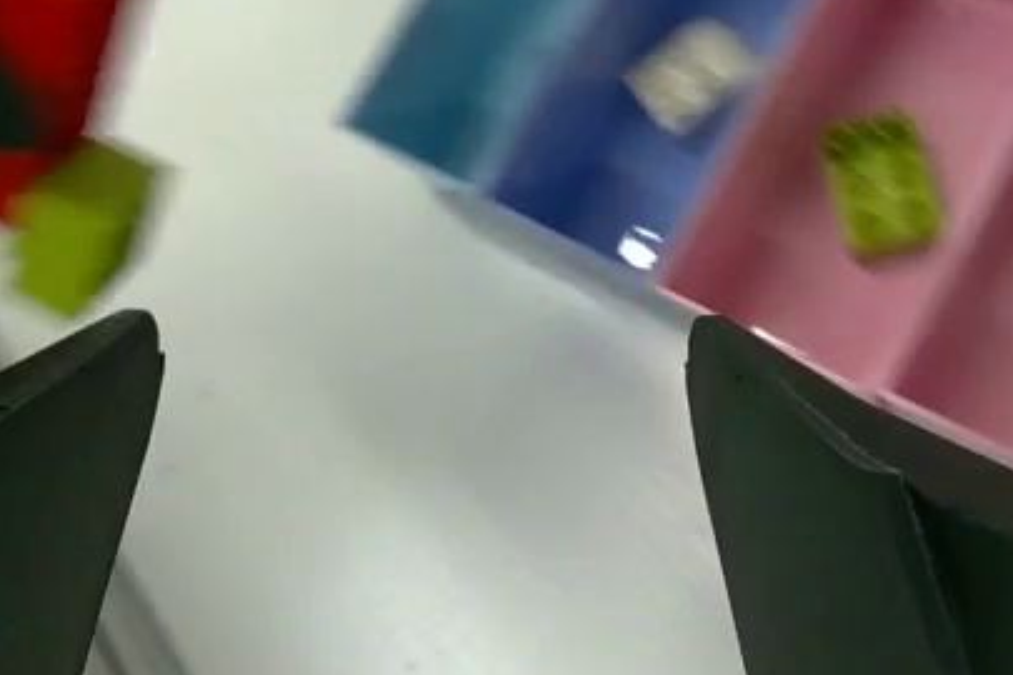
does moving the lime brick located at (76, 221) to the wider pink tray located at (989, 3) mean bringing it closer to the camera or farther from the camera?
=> Farther
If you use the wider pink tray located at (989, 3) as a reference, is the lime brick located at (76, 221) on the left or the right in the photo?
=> Left
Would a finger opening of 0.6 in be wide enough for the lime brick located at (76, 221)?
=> No
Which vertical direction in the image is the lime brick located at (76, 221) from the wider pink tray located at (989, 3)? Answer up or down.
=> Down
